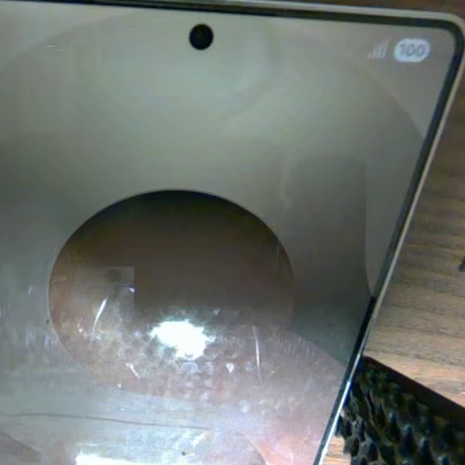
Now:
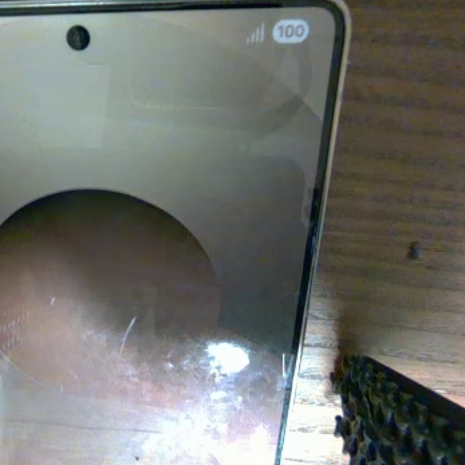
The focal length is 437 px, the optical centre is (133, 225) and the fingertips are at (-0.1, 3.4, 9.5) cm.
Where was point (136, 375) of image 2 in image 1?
[197, 374]
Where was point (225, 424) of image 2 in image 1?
[276, 422]
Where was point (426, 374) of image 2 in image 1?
[454, 377]
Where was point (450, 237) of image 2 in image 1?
out of view
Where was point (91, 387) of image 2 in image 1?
[150, 385]
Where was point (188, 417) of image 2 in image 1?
[241, 415]
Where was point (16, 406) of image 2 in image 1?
[69, 400]
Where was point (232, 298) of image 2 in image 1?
[305, 303]
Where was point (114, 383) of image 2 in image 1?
[174, 382]
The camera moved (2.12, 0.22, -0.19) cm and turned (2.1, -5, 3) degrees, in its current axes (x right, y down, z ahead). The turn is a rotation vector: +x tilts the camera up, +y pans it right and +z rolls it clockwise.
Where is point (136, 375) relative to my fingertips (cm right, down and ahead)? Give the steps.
In image 1: (197, 374)
Lens distortion: small
With the camera's turn undone = (197, 374) rotated by (-2.1, 5, -3) degrees = (246, 390)
Disparity in x = 246 - 136 = 110 px
Pixels from centre = 246 - 133 = 113 px
Depth = (focal length * move right - pixels from centre * move ahead) / disparity = (437 * 2.12 - 113 * (-0.19)) / 110 = (926.44 - (-21.47)) / 110 = 947.91 / 110 = 8.6 cm
Right of the camera = (x - centre x) * depth / focal length = (136 - 133) * 8.6 / 437 = 0.1 cm
Down from the camera = (y - centre y) * depth / focal length = (375 - 225) * 8.6 / 437 = 3.0 cm
Offset = (right, down, depth) - fingertips = (0.1, 3.0, 8.6) - (-0.1, 3.4, 9.5) = (0.2, -0.4, -0.9) cm
Would closing now pinch that exact spot? yes
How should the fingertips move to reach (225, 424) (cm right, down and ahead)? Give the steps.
In image 1: (276, 422)
Lens distortion: small
With the camera's turn undone = (276, 422) rotated by (-2.1, 5, -3) degrees = (334, 440)
Disparity in x = 334 - 225 = 109 px
Pixels from centre = 334 - 133 = 201 px
Depth = (focal length * move right - pixels from centre * move ahead) / disparity = (437 * 2.12 - 201 * (-0.19)) / 109 = (926.44 - (-38.19)) / 109 = 964.63 / 109 = 8.8 cm
Right of the camera = (x - centre x) * depth / focal length = (225 - 133) * 8.8 / 437 = 1.9 cm
Down from the camera = (y - centre y) * depth / focal length = (424 - 225) * 8.8 / 437 = 4.0 cm
Offset = (right, down, depth) - fingertips = (1.9, 4.0, 8.8) - (-0.1, 3.4, 9.5) = (2.0, 0.6, -0.7) cm
Would closing now pinch that exact spot? yes
